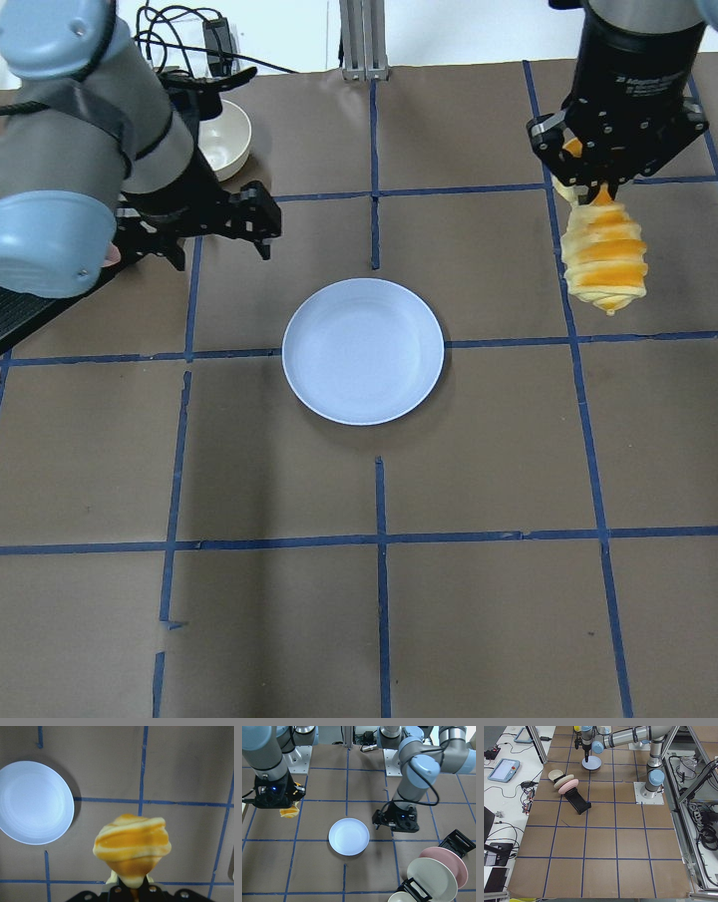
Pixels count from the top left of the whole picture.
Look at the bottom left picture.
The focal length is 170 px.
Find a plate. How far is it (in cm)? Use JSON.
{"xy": [34, 801], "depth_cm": 42.6}
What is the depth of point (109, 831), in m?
0.132
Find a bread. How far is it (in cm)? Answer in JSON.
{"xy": [131, 844], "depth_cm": 12.4}
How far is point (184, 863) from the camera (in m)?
0.493
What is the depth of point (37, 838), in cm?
43.9
